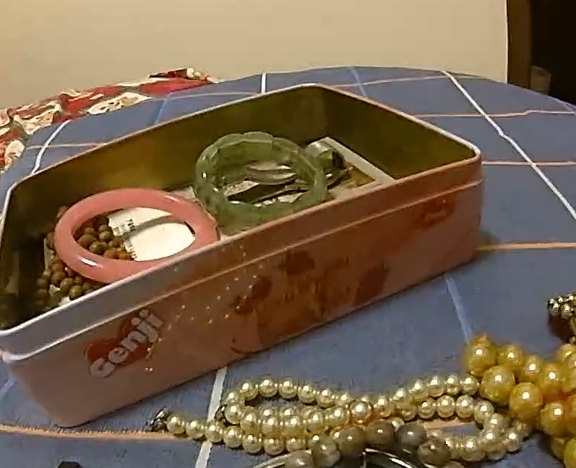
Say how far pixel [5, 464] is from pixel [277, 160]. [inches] about 7.9 in
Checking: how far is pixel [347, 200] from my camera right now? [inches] about 6.1 in
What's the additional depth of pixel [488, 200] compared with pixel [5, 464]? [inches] about 4.8 in
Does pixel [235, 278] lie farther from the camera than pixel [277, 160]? no
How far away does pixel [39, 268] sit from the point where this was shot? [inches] about 8.4 in
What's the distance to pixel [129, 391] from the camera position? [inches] about 5.7 in
